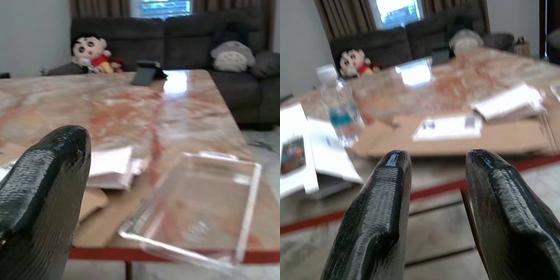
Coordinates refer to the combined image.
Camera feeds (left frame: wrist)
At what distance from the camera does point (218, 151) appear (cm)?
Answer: That's 45.3 cm.
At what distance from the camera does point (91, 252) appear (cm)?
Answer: That's 27.4 cm.
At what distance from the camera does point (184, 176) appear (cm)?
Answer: That's 39.0 cm.
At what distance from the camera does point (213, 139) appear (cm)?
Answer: That's 49.6 cm.
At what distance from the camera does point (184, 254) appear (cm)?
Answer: That's 26.0 cm.
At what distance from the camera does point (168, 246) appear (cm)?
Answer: That's 27.0 cm.
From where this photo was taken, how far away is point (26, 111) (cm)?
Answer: Maybe 73.5 cm.
